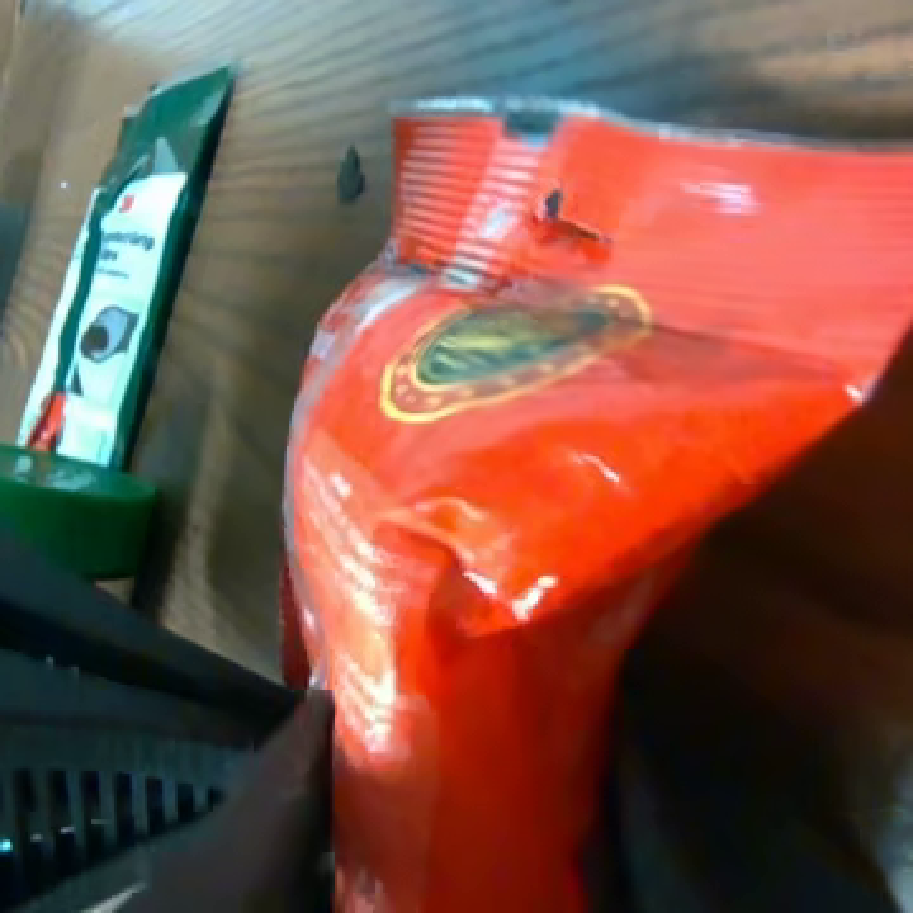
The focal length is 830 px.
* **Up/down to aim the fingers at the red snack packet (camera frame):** up
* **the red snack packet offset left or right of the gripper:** 2 centimeters right
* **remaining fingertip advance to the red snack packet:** 2 centimeters
